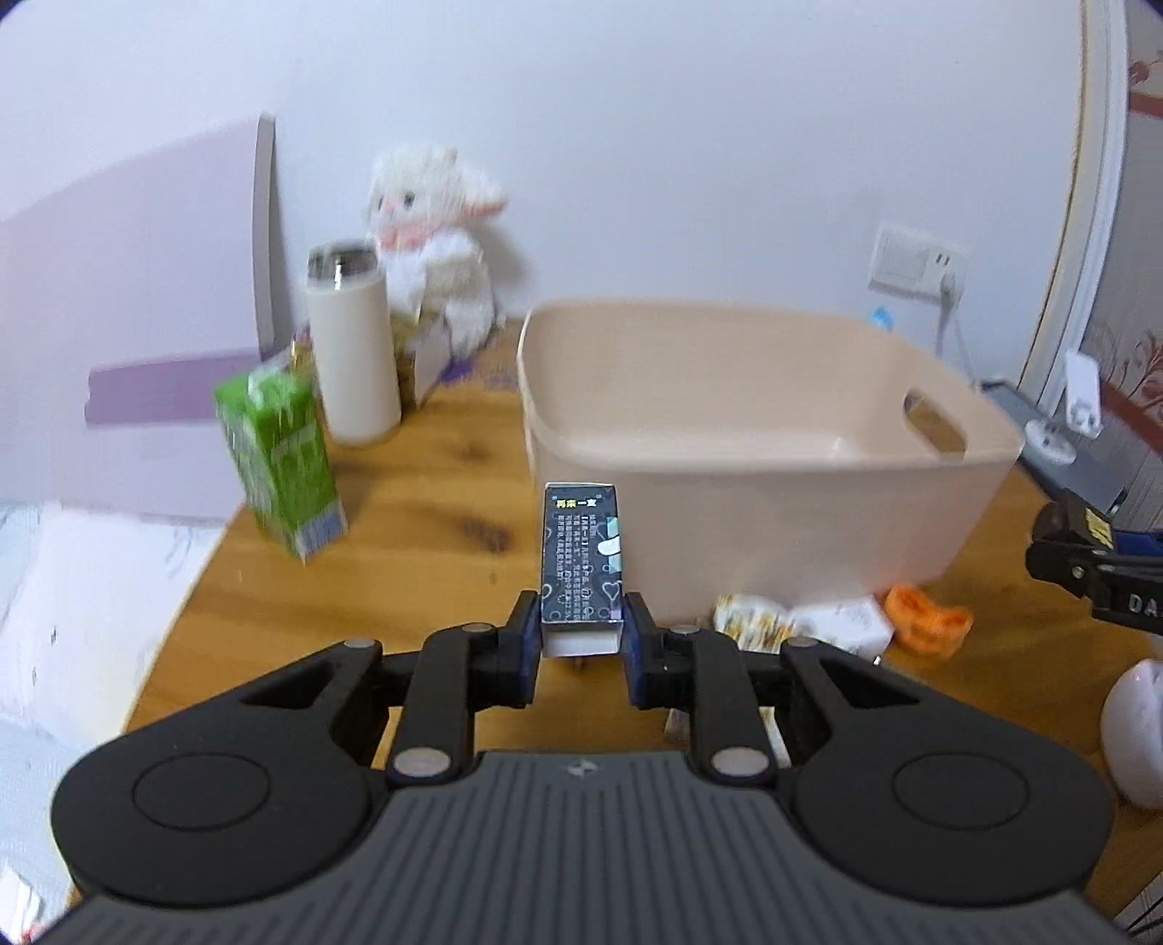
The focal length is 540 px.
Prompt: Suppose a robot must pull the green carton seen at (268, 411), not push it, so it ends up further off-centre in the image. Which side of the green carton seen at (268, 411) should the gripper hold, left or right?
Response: left

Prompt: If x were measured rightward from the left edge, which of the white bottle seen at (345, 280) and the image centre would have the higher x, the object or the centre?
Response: the centre

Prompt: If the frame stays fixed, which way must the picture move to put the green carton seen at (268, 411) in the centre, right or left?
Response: right

